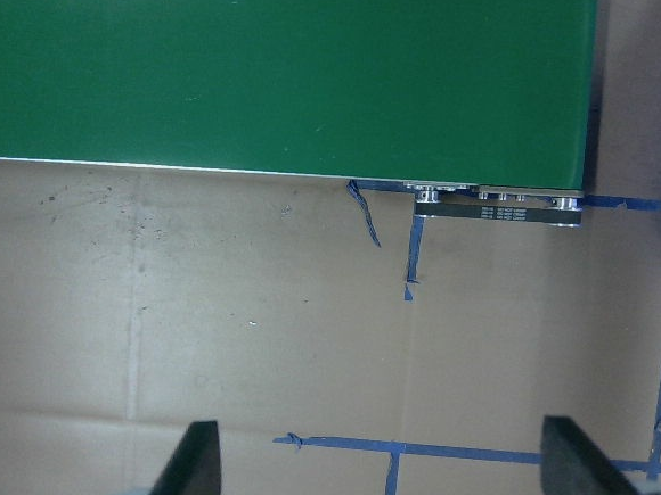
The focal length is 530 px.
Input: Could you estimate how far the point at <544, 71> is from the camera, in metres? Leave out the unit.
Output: 0.389
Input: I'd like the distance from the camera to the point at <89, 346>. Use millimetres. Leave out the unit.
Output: 494
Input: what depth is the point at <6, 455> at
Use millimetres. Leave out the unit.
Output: 507
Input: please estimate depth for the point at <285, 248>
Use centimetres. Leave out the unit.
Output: 47.9
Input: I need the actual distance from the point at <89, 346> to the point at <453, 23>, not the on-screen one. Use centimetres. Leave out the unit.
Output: 41.9
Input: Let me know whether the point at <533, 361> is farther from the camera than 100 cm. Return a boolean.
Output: False
